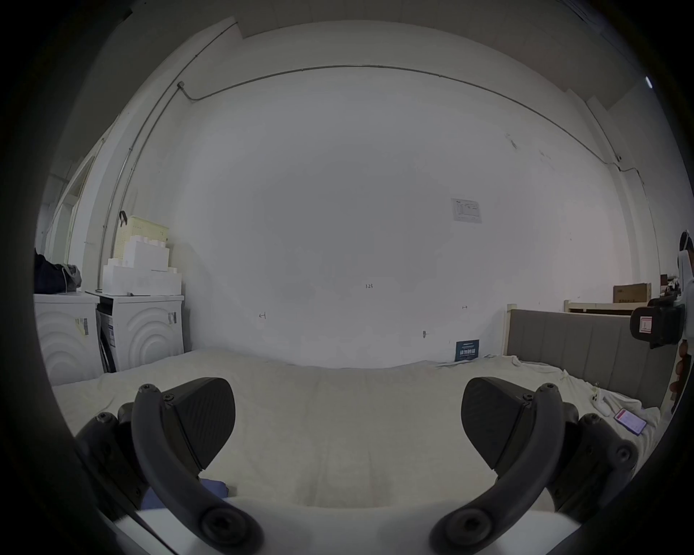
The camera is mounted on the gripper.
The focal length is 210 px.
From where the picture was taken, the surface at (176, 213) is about 1.255 m away.
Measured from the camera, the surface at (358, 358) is 1.132 m away.
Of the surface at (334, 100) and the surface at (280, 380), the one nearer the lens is the surface at (280, 380).
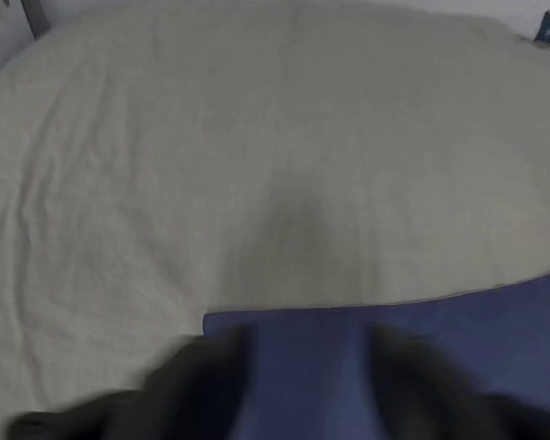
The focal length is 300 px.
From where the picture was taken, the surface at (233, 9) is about 0.552 m away.
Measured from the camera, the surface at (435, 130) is 0.294 m away.
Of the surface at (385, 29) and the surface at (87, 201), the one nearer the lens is the surface at (87, 201).
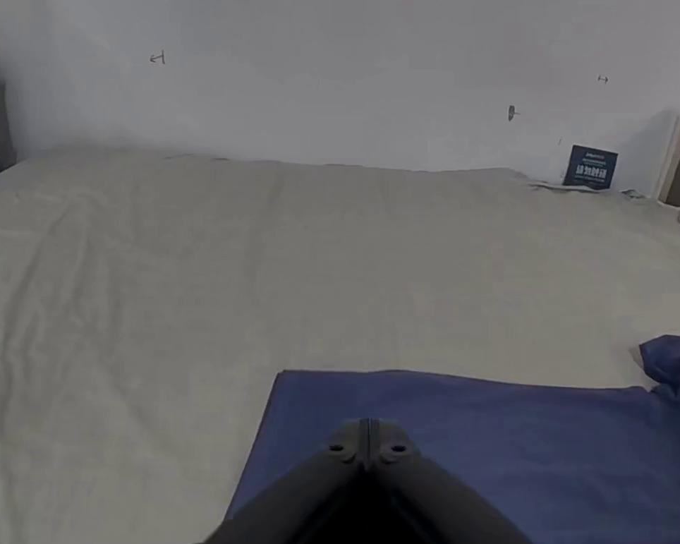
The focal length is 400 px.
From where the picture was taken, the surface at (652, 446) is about 0.321 m away.
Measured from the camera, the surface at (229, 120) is 1.011 m away.
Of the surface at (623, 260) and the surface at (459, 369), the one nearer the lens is the surface at (459, 369).
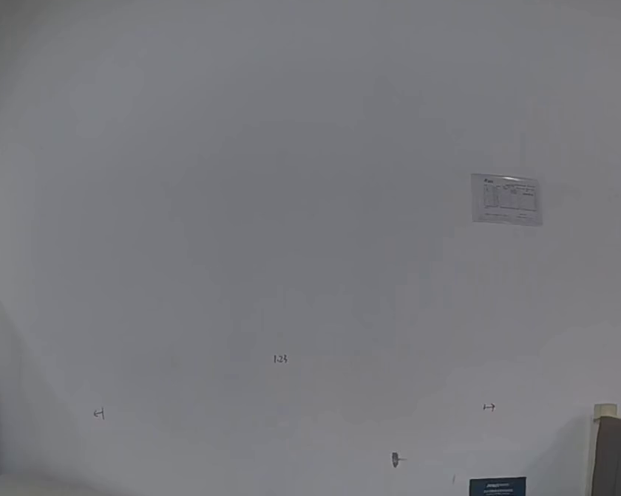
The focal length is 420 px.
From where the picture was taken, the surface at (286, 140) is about 1.369 m away.
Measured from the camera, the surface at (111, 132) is 1.512 m away.
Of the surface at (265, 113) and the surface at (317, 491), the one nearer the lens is the surface at (317, 491).
